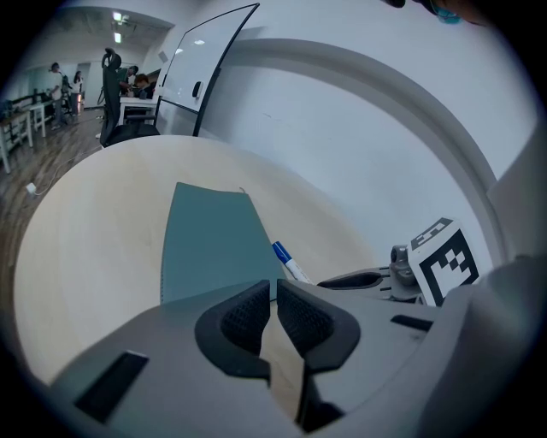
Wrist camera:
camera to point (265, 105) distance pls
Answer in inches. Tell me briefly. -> It's about 30.3 in away.
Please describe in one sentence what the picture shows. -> The picture shows a gripper with dark fingertips above a light-coloured round table that holds a flat teal item and a marker, with a whiteboard and several people in the room beyond.
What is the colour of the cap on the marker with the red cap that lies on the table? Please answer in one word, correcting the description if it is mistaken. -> Blue
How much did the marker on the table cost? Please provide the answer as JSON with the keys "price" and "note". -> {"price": null, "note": "The price of the marker cannot be determined from the photo."}
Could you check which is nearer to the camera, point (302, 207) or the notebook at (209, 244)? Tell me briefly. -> The closer one is the notebook at (209, 244).
